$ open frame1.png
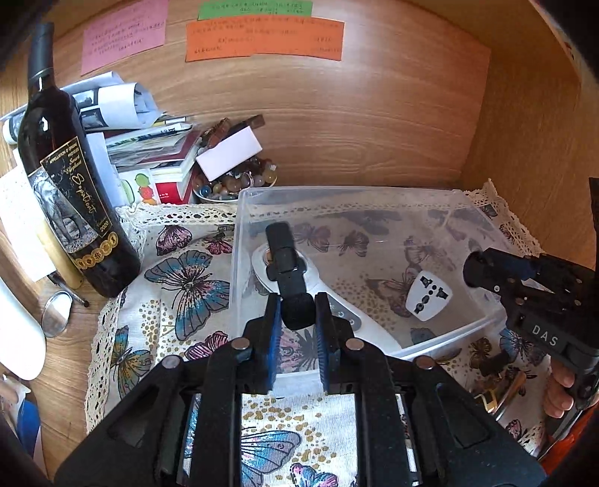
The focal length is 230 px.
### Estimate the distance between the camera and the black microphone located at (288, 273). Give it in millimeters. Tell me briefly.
Close to 120 mm.

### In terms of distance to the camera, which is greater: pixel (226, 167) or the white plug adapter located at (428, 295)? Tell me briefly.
Pixel (226, 167).

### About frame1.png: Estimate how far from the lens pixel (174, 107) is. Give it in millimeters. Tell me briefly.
Maybe 239 mm.

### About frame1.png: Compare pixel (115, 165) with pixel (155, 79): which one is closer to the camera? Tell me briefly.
Looks like pixel (115, 165).

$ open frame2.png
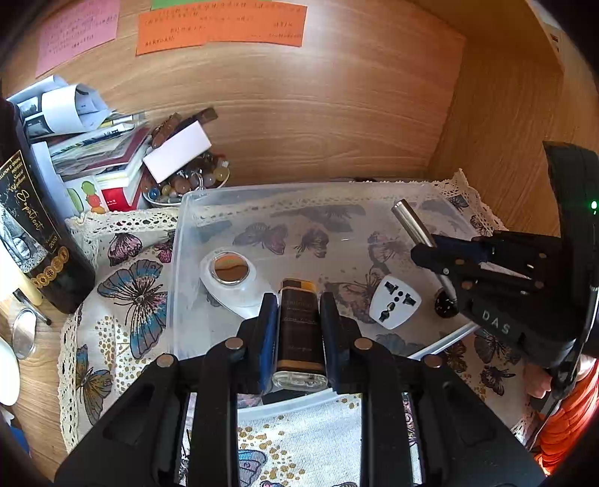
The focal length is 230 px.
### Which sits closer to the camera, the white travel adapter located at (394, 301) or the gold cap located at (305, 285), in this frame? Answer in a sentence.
The gold cap is closer.

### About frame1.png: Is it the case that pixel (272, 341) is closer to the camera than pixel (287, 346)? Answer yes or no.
yes

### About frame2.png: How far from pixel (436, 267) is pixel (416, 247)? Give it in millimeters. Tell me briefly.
Approximately 28 mm.

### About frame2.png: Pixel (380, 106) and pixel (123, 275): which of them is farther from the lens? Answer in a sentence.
My answer is pixel (380, 106).

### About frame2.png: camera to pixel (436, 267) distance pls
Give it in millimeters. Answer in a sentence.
I'd estimate 143 mm.

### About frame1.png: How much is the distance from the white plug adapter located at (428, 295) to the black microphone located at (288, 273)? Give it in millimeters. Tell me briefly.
About 120 mm.

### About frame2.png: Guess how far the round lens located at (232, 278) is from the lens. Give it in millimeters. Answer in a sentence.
I'd estimate 155 mm.

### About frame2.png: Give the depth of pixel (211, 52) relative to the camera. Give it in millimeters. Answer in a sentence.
I'd estimate 188 mm.

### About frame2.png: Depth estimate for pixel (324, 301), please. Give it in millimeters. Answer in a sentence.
I'd say 106 mm.

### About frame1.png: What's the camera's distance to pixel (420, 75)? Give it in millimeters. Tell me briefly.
Roughly 257 mm.

